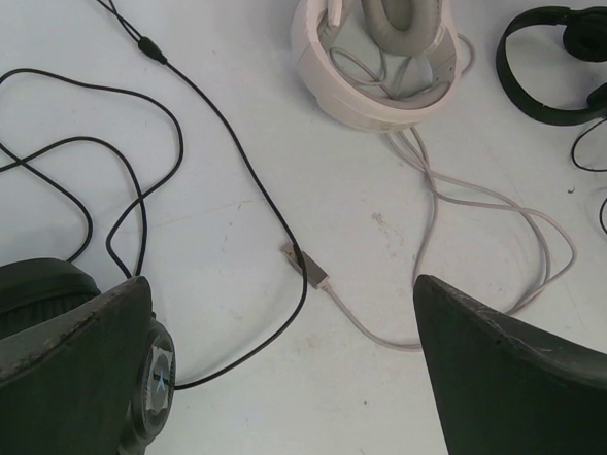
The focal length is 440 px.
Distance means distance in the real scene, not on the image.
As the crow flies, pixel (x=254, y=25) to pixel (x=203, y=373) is 38 centimetres.
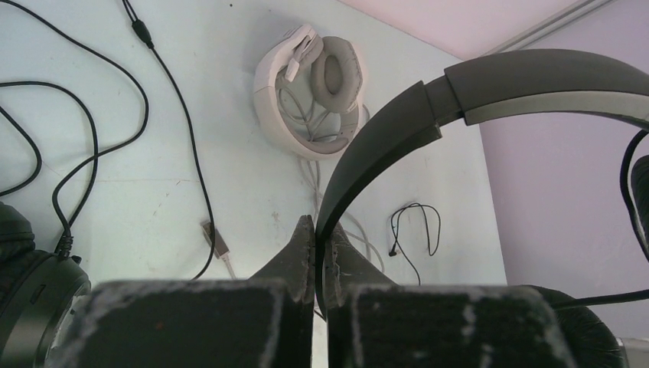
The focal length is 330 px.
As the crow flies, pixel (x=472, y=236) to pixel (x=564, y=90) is 74 centimetres.
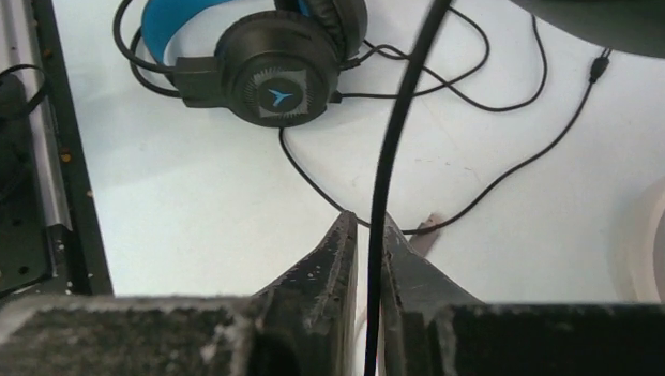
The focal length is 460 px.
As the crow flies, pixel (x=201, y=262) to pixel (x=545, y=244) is 28 centimetres.
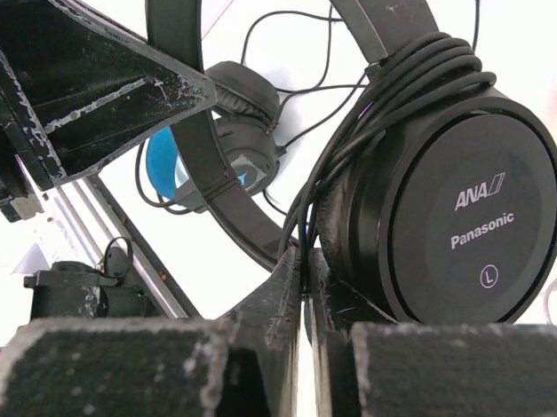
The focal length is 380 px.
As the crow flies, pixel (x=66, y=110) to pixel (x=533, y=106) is 39 centimetres.
